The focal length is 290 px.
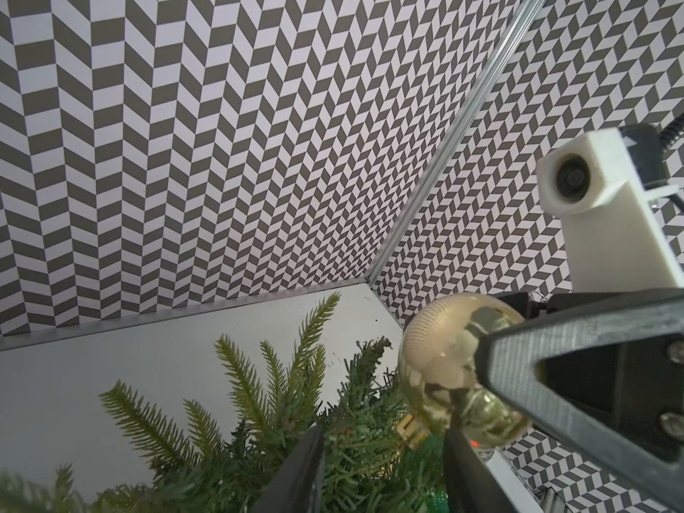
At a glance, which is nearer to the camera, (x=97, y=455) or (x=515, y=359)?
(x=515, y=359)

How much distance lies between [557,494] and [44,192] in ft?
3.504

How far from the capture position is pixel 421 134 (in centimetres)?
65.3

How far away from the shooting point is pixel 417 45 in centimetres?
49.8

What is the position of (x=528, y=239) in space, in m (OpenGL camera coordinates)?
(0.426, 0.036, -0.621)

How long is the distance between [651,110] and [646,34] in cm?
12.0

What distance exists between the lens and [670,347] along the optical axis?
83 millimetres

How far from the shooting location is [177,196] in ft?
1.438

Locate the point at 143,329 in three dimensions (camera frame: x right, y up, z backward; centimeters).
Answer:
(-34.6, -12.3, -53.1)

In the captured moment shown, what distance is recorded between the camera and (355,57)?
0.450 meters

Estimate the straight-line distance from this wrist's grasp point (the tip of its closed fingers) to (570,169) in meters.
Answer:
0.154

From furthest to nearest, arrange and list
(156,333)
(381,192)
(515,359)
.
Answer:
(381,192)
(156,333)
(515,359)

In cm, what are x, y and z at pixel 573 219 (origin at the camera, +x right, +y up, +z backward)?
(12.7, 1.9, -14.7)

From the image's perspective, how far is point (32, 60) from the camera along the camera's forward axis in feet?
0.984

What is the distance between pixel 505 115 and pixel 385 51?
0.344m

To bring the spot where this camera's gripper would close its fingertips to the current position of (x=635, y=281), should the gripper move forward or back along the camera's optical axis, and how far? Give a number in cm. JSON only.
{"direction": "forward", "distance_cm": 3.0}

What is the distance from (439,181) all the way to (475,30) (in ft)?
1.004

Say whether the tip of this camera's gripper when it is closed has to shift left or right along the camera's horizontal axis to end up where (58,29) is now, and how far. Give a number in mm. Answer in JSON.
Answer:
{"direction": "left", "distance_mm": 263}

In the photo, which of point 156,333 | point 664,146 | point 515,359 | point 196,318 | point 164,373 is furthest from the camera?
point 196,318

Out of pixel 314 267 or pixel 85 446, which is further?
pixel 314 267

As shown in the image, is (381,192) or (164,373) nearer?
(164,373)

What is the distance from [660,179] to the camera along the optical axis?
0.128 metres

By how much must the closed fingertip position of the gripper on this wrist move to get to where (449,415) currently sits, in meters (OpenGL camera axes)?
(0.032, 0.000, -0.009)

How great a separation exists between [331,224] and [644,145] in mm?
568

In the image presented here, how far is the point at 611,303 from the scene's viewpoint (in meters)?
0.088

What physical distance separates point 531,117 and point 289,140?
51.8 cm

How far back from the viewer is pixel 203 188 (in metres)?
0.451
